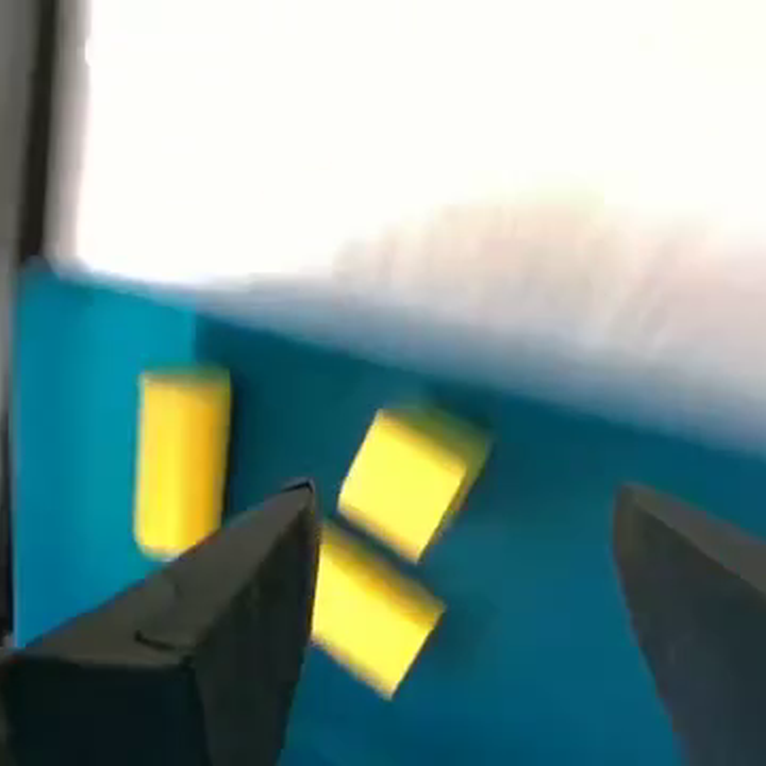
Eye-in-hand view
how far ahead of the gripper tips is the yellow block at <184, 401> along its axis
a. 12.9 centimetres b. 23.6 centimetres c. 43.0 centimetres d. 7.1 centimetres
a
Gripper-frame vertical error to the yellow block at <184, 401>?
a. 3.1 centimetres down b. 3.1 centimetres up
a
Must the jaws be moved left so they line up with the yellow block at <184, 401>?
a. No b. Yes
b
